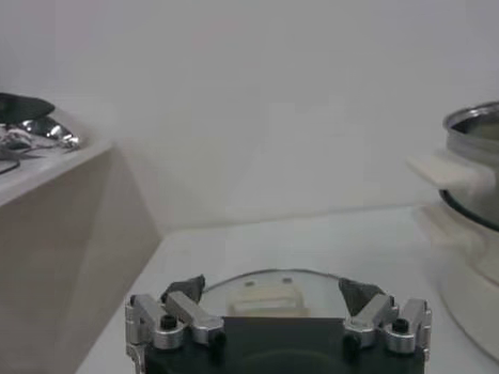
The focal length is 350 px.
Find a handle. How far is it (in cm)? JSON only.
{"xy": [455, 173], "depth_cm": 30.0}
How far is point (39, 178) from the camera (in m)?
0.49
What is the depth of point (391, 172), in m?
0.66
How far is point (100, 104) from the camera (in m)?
0.66
